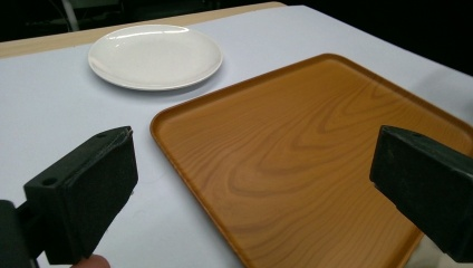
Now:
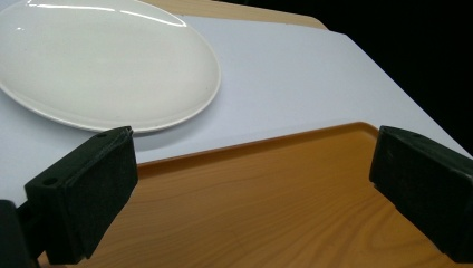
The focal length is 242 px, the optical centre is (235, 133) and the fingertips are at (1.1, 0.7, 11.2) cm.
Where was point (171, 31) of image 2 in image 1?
[181, 36]
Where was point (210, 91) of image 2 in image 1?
[217, 61]
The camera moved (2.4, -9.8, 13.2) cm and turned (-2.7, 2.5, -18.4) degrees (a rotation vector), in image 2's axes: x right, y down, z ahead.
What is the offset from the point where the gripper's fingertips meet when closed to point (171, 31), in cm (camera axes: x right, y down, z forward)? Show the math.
In image 1: (181, 36)
Lens distortion: small
Without the rotation = (181, 36) rotated by (2.7, -2.5, 18.4) degrees = (205, 8)
Disparity in x = 205 - 171 = 34 px
Pixels from centre = 205 - 235 = -30 px
Depth = (focal length · move right - pixels from centre · move ahead) / disparity = (242 · 2.4 - (-30) · 13.2) / 34 = (580.8 - (-396)) / 34 = 976.8 / 34 = 28.7 cm
Right of the camera = (x - centre x) · depth / focal length = (171 - 235) · 28.7 / 242 = -7.6 cm
Down from the camera = (y - centre y) · depth / focal length = (31 - 133) · 28.7 / 242 = -12.1 cm
From the fingertips = (right, down, depth) - fingertips = (-7.6, -12.1, 28.7) - (1.1, 0.7, 11.2) = (-8.7, -12.8, 17.5) cm
Between the fingers? no
